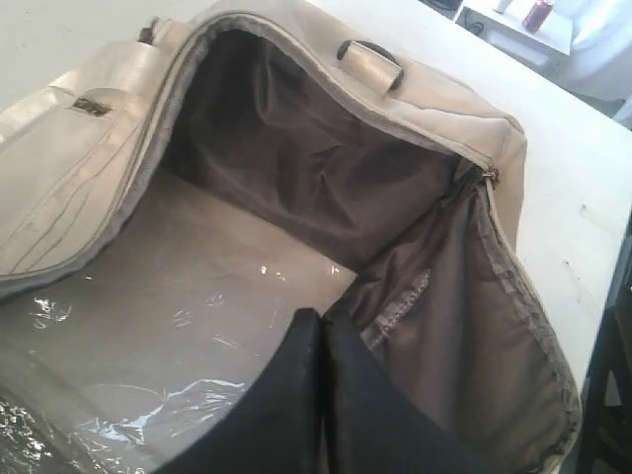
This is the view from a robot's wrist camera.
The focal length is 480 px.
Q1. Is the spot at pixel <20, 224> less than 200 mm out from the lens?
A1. no

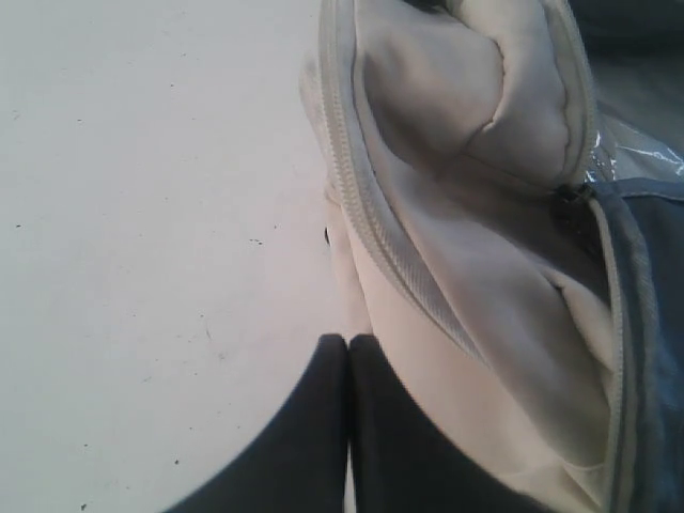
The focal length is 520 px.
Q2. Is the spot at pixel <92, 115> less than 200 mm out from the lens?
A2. no

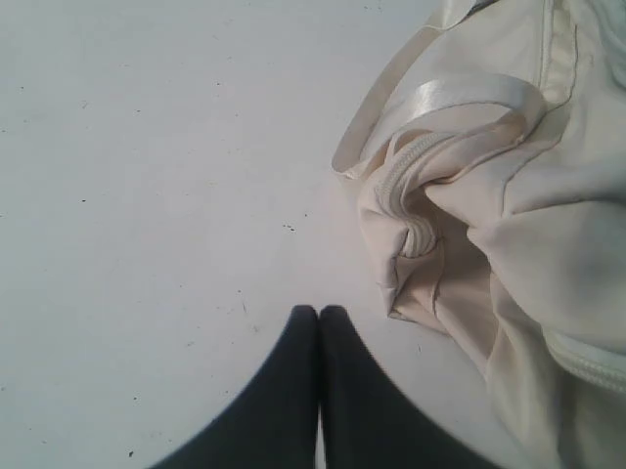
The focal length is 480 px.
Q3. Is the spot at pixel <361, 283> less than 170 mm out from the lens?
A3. no

